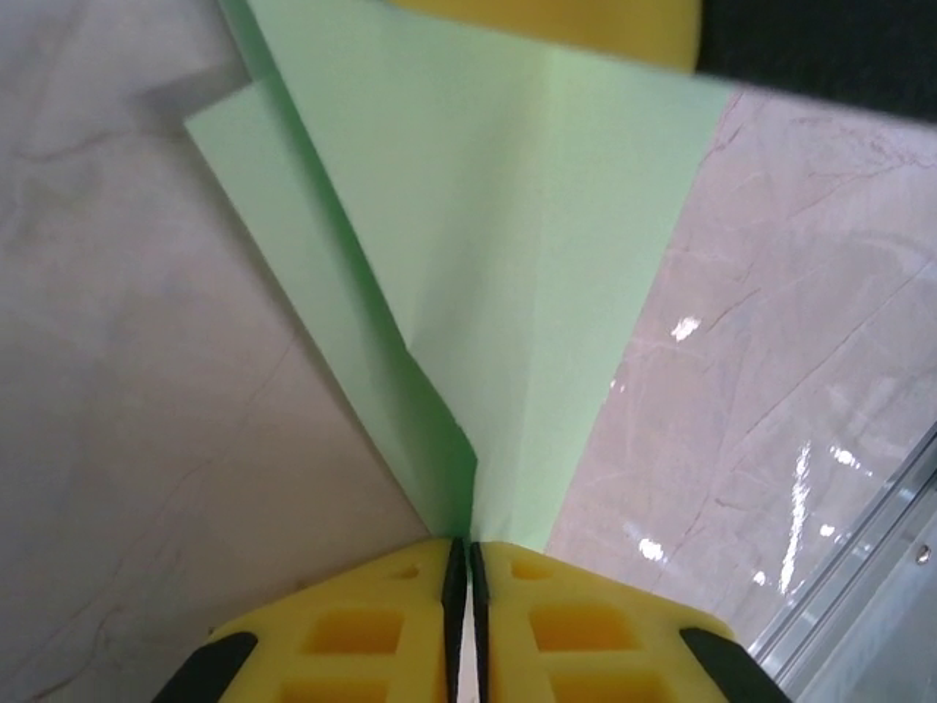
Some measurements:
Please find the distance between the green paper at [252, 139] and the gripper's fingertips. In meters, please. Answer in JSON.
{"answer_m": 0.070}
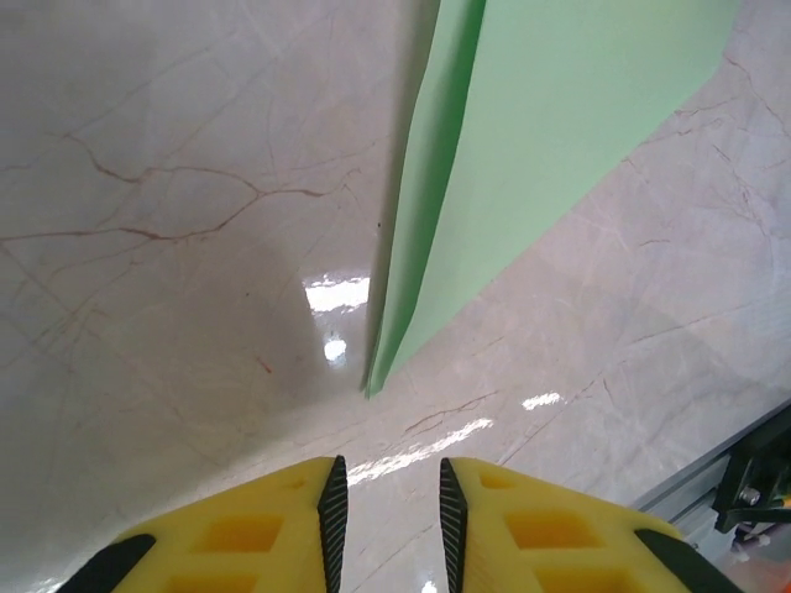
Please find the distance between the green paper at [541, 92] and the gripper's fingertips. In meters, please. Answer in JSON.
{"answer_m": 0.091}
